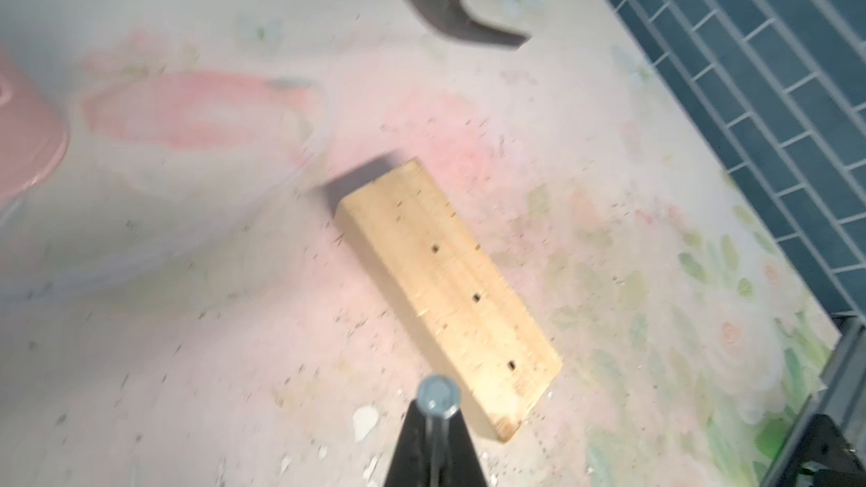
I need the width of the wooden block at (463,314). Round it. Approximately 0.08 m.
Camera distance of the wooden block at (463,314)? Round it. Approximately 0.26 m.
